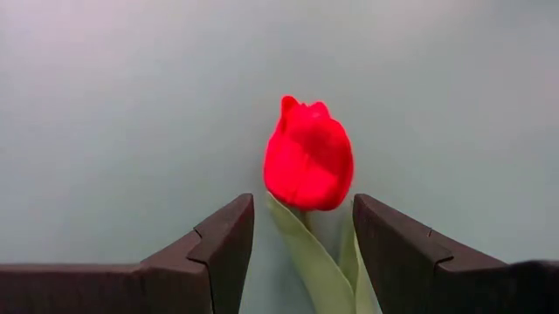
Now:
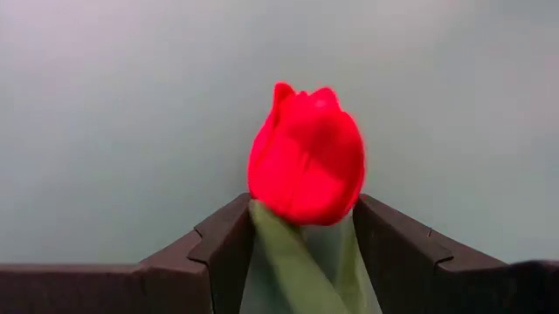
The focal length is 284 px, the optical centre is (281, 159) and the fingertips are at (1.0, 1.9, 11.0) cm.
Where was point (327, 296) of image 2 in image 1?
[330, 271]
